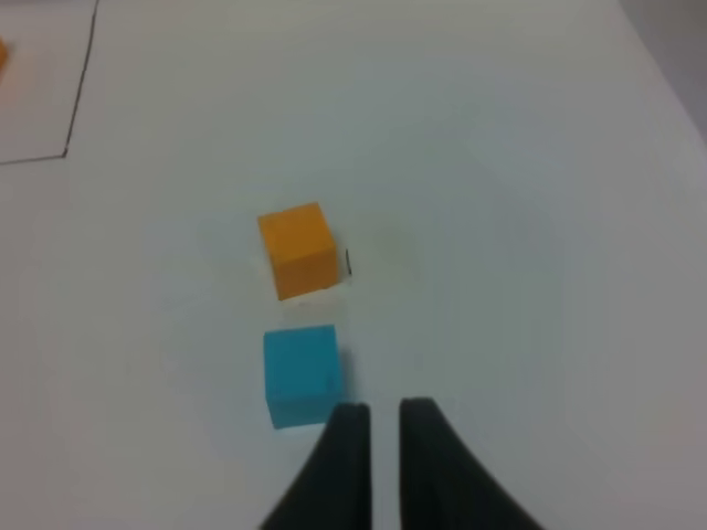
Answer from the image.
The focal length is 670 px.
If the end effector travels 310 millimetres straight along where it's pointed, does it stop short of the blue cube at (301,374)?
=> nope
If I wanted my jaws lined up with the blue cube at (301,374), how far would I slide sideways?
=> 2.5 centimetres left
